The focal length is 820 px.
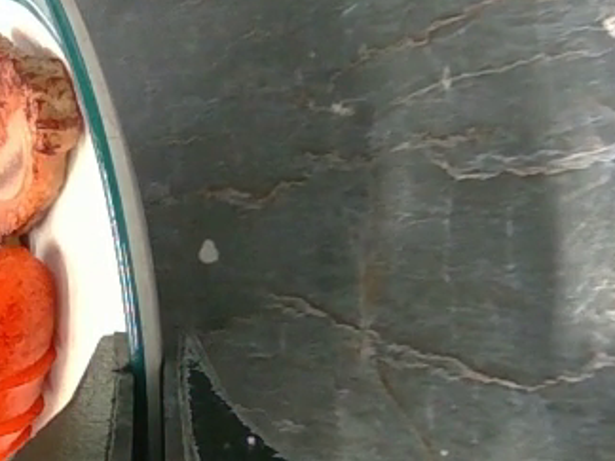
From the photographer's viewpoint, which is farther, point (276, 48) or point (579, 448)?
point (276, 48)

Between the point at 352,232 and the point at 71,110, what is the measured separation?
6.7 centimetres

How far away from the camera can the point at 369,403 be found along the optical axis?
0.596ft

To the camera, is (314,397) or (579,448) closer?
(579,448)

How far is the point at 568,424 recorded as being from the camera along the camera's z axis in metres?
0.153

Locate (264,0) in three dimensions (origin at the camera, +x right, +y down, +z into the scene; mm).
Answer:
(-11, -58, 210)

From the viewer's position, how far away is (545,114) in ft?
0.522

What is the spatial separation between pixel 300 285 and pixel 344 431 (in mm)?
35

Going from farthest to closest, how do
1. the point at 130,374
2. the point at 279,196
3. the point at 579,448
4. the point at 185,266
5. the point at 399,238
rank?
the point at 185,266 > the point at 279,196 > the point at 399,238 > the point at 579,448 > the point at 130,374

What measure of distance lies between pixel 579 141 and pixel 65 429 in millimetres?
105

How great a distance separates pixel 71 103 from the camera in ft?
0.529

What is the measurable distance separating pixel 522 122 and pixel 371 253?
4.2cm

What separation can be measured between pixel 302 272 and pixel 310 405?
0.102 feet

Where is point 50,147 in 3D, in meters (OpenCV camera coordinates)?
(-0.053, -0.017, 0.162)

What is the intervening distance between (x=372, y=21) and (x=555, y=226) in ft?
0.203

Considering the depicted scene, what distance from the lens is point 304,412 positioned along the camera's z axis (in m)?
0.193

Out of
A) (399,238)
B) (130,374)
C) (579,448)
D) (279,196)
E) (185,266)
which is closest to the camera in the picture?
(130,374)

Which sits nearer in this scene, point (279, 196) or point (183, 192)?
point (279, 196)

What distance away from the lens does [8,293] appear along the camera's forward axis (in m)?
0.173

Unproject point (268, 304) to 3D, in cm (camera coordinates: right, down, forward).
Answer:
(-1.0, 1.8, 20.3)

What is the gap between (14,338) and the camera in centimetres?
17.2

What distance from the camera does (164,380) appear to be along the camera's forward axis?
11.6 cm

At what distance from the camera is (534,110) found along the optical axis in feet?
0.527
